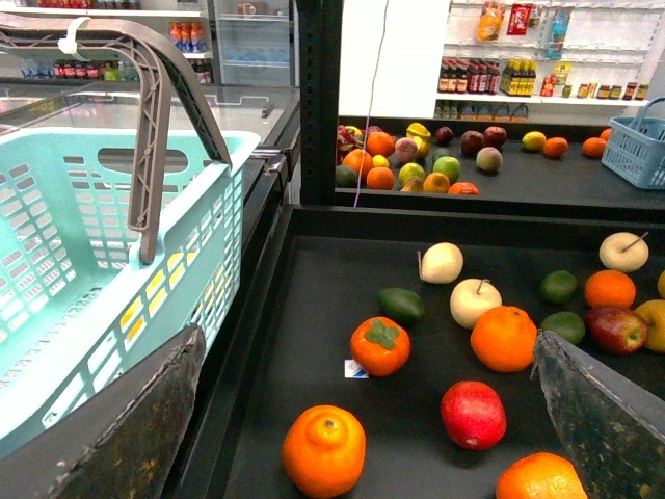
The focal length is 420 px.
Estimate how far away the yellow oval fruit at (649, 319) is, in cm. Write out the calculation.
True size ≈ 7.9 cm
Edges: (649, 300), (649, 349)
Apparent size = 349 − 300 = 49 px
Depth = focal length × true size / apparent size = 420 × 7.9 / 49 = 67.7 cm
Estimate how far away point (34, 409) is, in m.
0.15
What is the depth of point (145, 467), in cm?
7.6
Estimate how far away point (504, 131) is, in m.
1.51
